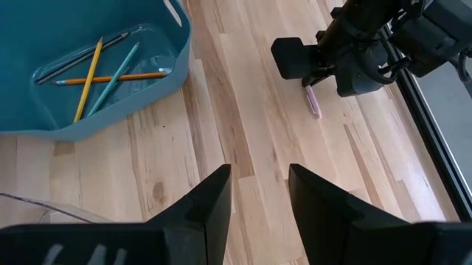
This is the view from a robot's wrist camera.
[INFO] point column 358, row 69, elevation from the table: 12.2 cm.
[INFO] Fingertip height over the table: 28.6 cm.
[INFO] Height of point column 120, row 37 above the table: 1.6 cm.
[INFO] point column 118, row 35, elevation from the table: 1.8 cm.
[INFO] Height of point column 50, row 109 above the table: 0.0 cm.
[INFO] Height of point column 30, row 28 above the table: 7.2 cm.
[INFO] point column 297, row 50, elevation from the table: 9.7 cm.
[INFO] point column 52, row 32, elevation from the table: 5.8 cm.
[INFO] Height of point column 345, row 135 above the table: 0.0 cm.
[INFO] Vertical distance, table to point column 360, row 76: 11.8 cm.
